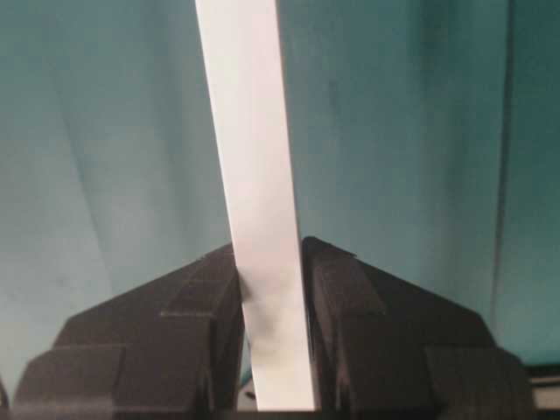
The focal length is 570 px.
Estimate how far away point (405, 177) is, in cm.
45.8
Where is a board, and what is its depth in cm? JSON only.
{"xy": [249, 131], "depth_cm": 11.7}
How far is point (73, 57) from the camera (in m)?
0.423
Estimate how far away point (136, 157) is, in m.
0.454
